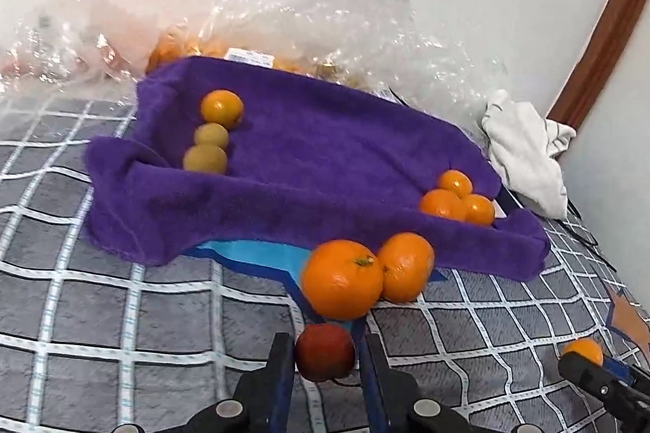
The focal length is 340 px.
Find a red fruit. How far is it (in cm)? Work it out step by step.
Location: (323, 351)
Endpoints: (322, 323), (327, 379)
Size in the image = sqrt((327 - 322)**2 + (379 - 323)**2) = 56 px
Real size ~ 2.1 cm
Depth = focal length * real size / size in the image = 340 * 2.1 / 56 = 12.8 cm
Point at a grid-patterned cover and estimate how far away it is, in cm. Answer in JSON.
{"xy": [54, 336], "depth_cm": 11.3}
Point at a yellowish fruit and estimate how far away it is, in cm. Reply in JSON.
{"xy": [203, 157], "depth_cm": 19.4}
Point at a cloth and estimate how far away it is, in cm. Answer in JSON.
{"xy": [323, 160], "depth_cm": 27.8}
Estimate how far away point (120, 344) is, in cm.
12.5
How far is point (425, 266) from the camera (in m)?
0.187
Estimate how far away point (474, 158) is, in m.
0.354
